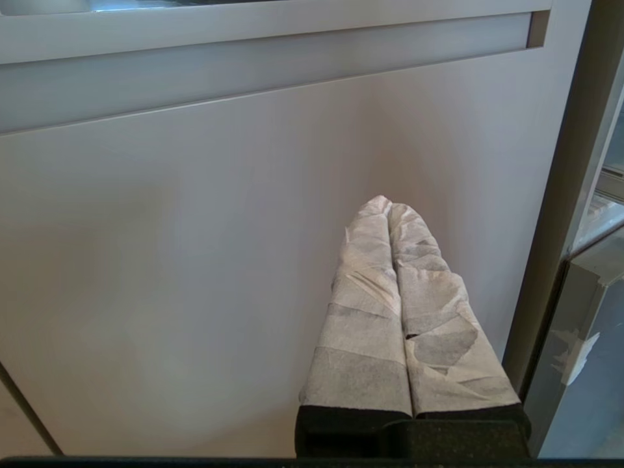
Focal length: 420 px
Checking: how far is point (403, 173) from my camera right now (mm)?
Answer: 353 mm
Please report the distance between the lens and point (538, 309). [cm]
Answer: 61.2 cm
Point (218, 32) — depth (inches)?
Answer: 9.2 in
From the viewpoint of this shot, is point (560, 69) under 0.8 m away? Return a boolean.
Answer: true
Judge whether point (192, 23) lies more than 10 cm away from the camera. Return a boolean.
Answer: true
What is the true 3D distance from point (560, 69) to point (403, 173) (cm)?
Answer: 21.6 cm
